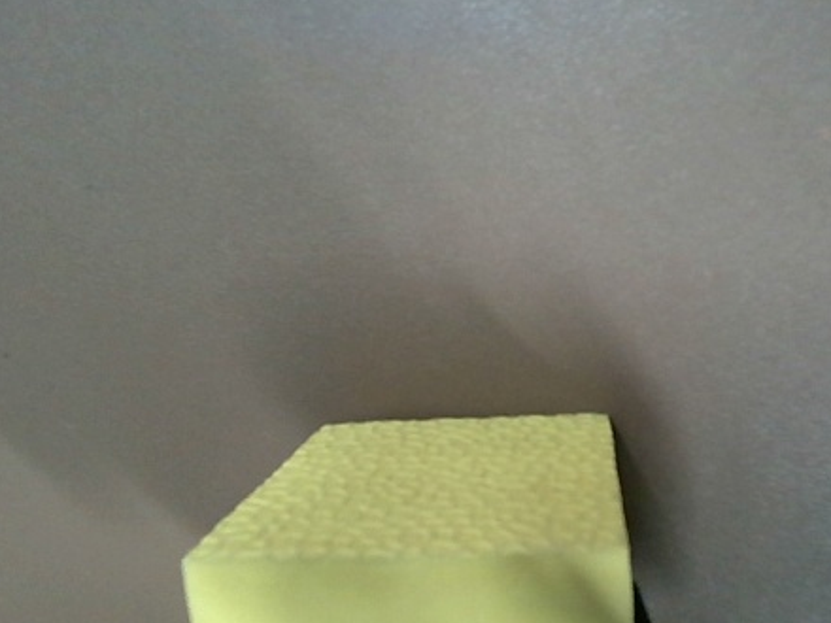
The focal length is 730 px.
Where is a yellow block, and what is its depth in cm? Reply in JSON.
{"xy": [412, 606], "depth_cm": 9.7}
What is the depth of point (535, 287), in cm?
14.4
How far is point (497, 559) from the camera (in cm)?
9.4
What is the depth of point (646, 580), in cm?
15.5
